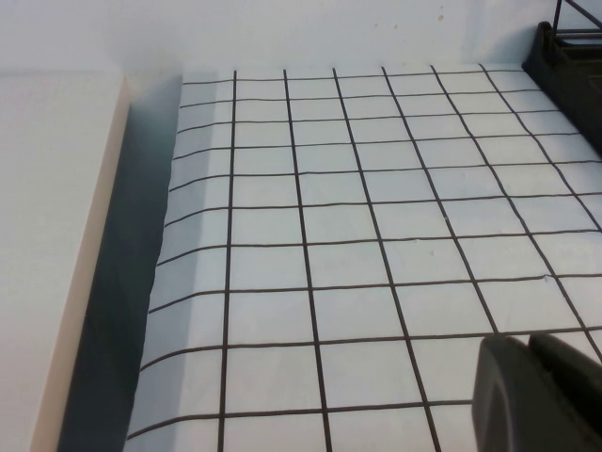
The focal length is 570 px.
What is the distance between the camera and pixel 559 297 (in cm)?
34.3

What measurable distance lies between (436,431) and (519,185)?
235 mm

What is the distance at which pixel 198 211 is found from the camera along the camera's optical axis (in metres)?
0.42

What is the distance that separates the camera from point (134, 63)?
579 mm

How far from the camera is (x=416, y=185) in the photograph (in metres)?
0.44

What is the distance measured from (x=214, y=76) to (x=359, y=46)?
0.15 metres

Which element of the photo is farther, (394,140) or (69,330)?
(394,140)

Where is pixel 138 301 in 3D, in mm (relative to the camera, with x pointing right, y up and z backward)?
(-177, -76, -618)

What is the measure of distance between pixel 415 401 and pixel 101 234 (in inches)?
9.85

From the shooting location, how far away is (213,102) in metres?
0.54

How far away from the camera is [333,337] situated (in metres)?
0.32

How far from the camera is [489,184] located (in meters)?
0.44

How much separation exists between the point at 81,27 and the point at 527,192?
43.3cm

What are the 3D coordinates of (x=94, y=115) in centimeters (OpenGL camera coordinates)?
(-18.5, 10.3, -51.1)

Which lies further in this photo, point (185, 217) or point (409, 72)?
point (409, 72)

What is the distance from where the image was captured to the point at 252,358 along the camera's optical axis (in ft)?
1.01

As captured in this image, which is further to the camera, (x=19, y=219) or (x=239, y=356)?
(x=19, y=219)
